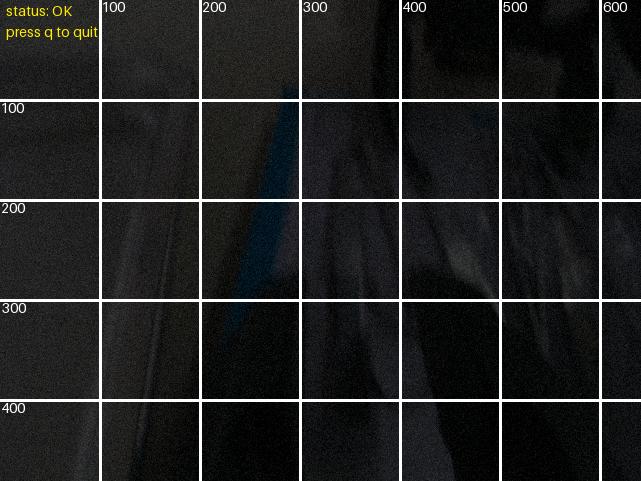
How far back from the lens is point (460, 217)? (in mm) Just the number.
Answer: 152
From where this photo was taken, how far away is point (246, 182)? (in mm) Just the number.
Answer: 175
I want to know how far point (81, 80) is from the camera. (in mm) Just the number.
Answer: 205
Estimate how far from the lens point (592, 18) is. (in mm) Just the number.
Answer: 166
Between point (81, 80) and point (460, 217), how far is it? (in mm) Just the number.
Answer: 201
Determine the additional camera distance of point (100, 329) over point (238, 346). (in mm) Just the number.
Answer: 71
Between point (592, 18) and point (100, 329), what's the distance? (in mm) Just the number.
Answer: 232
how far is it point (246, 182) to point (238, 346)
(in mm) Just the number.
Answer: 117
